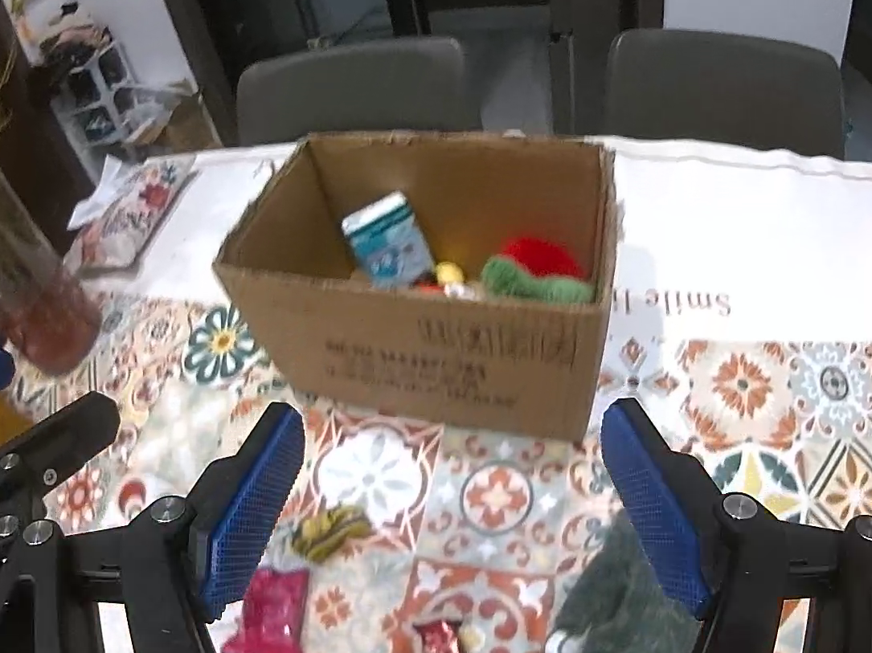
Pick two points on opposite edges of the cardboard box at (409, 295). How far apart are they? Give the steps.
True size ≈ 20.6 cm
Edge pixels: (391, 416), (435, 133)
Size in the image = sqrt((435 - 391)^2 + (416 - 133)^2) = 286 px
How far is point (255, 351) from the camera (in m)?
0.427
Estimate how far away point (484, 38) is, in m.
2.796
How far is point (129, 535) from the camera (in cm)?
6.5
